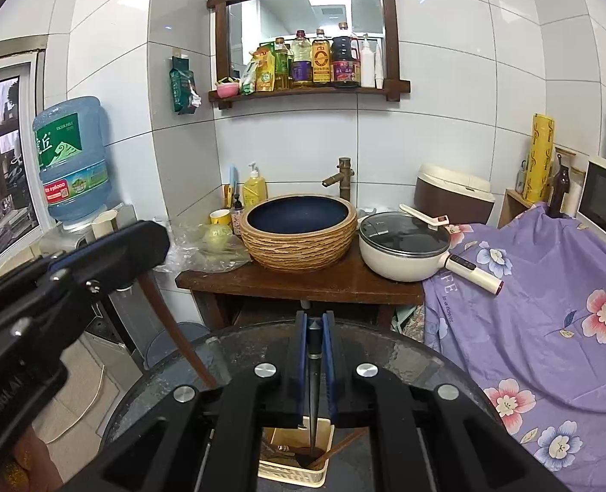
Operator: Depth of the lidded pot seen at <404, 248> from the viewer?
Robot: 67.5 cm.
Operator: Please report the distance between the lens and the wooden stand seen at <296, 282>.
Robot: The camera is 78.0 cm from the wooden stand seen at <296, 282>.
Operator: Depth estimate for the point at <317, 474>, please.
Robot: Somewhere near 21.2 cm.
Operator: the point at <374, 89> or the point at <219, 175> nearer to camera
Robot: It's the point at <374, 89>.
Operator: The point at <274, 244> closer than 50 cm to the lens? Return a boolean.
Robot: false
